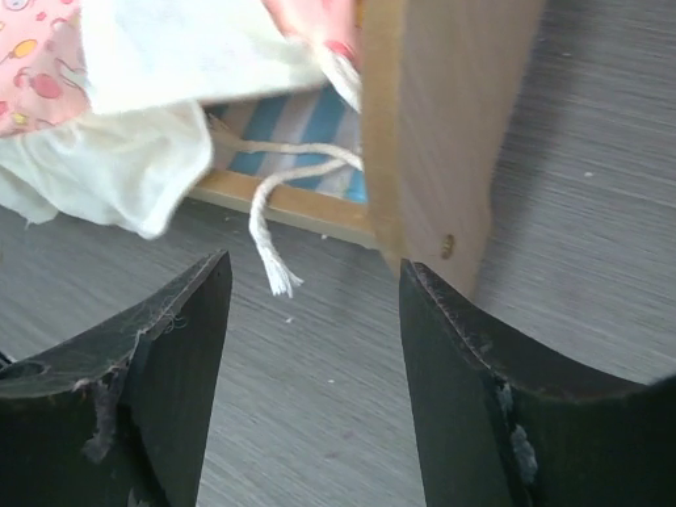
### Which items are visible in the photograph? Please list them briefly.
Wooden structure, white cord, white fabric, pink printed fabric, striped material, gripper fingers

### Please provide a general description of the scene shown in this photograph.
The view looks down on a grey, wood-grain surface, with two dark gripper fingers reaching in from the bottom edge. Above them stands part of a wooden structure holding a blue-and-white striped material, with white and pink printed fabric draped over it. A white cord with a frayed end hangs over the edge of the structure.

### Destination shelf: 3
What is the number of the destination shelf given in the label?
Shelf 3

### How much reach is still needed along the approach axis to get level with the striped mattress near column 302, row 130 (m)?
0.152 meters

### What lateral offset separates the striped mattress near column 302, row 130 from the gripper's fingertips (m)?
Left 0.009 meters

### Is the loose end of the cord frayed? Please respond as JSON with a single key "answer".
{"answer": "yes"}

